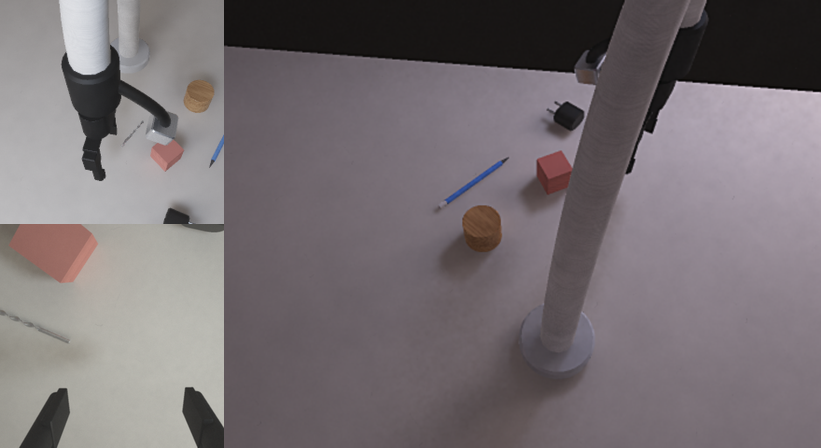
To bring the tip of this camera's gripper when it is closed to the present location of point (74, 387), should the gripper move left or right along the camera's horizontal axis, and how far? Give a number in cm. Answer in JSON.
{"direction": "left", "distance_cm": 4.7}

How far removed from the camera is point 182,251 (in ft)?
0.513

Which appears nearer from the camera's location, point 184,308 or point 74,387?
point 184,308

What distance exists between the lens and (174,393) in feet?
0.644

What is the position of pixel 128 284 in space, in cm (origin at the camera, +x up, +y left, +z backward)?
(4.6, -1.5, -16.6)

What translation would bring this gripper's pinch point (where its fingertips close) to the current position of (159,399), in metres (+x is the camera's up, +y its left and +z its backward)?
(-0.029, -0.042, -0.086)

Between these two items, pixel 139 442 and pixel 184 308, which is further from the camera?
pixel 139 442

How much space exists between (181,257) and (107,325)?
3.44 inches

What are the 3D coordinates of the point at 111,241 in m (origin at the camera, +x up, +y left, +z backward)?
(0.078, 0.001, -0.156)

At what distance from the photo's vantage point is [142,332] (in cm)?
17.8

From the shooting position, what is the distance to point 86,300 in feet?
0.562

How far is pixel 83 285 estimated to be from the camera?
0.549ft

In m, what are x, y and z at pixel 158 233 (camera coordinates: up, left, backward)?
(0.084, -0.038, -0.153)

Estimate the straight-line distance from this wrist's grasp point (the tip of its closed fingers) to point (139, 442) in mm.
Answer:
135

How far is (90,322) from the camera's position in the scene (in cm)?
17.7

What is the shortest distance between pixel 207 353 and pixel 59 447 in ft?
0.631

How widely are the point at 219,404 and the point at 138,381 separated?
93mm

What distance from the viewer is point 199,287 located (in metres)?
0.164

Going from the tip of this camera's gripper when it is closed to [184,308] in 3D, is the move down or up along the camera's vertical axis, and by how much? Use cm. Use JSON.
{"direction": "up", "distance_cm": 6.4}

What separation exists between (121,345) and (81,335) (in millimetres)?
39

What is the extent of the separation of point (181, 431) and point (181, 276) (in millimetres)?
167

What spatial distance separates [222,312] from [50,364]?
0.563ft

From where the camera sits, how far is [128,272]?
16.3 centimetres

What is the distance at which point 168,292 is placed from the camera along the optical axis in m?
0.167
